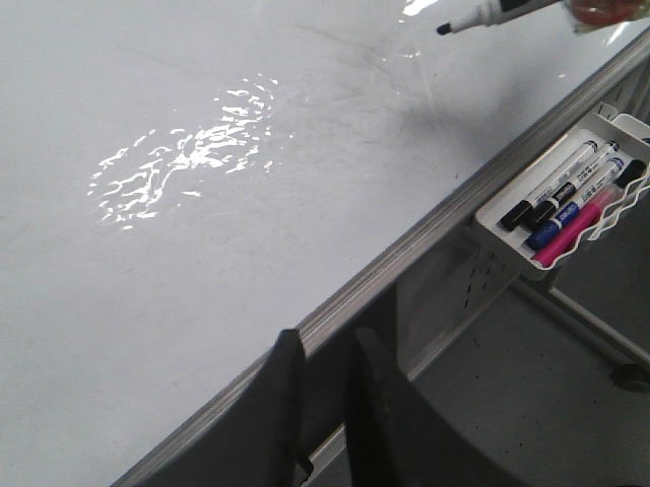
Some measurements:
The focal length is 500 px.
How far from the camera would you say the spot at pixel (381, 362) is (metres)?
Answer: 0.094 m
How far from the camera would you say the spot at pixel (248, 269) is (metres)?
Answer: 0.266 m
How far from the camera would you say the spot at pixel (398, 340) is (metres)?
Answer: 0.532 m
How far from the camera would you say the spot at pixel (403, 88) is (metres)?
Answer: 0.301 m
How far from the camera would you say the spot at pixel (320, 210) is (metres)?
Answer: 0.283 m
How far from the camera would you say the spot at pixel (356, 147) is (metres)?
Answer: 0.291 m
